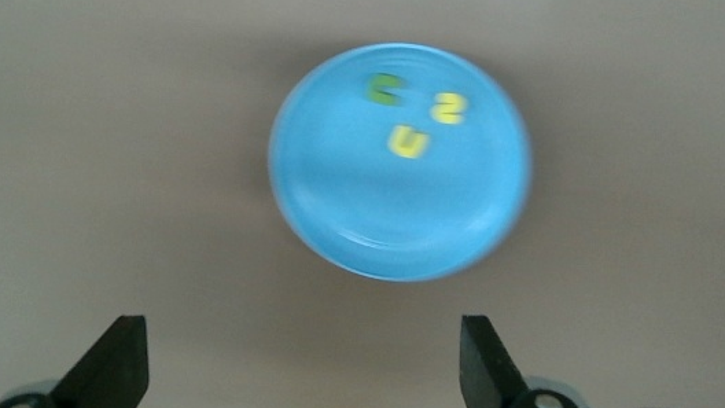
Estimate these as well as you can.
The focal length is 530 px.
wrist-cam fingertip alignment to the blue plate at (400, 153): 2.3 in to the right, 0.6 in up
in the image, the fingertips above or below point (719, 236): below
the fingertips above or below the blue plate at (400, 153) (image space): below
